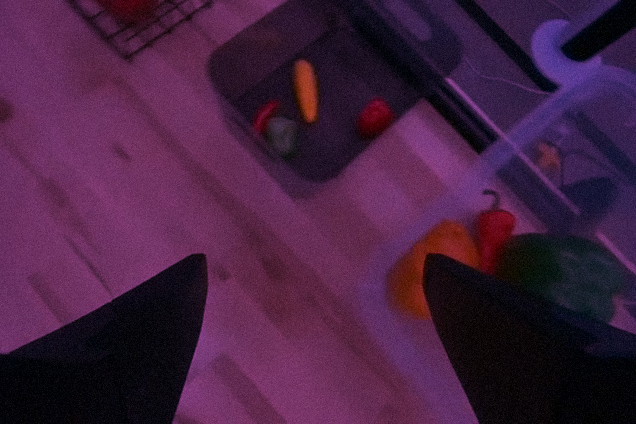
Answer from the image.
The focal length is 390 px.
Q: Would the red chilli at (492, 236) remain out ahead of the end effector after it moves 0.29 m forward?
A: no
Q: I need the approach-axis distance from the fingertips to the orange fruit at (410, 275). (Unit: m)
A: For the fingertips to be even with the orange fruit at (410, 275), the arm must advance 0.175 m.
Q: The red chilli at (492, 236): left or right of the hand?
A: Aligning the TCP with the red chilli at (492, 236) requires a shift to the right.
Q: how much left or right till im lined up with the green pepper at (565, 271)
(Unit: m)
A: The lateral shift required before the jaws line up with the green pepper at (565, 271) is 0.184 m to the right.
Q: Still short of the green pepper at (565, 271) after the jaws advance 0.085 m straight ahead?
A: yes
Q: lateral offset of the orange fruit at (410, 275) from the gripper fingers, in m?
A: Laterally, the orange fruit at (410, 275) lies away from the gripper tips by 0.086 m to the right.
